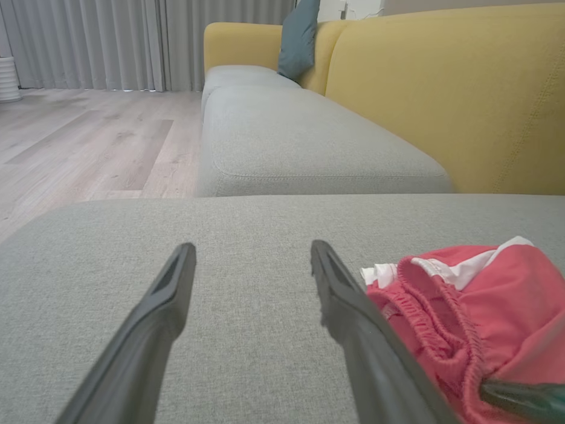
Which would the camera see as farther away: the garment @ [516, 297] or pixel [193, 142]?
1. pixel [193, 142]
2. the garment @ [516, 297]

1.

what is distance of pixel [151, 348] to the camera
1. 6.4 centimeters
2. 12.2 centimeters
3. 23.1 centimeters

1.

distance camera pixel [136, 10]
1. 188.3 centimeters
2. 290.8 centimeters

2.

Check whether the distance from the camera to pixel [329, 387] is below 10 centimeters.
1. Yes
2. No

2.

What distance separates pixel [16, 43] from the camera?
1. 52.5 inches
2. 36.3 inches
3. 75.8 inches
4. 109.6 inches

4.

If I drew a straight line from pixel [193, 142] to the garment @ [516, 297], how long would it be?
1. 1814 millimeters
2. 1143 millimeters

1.

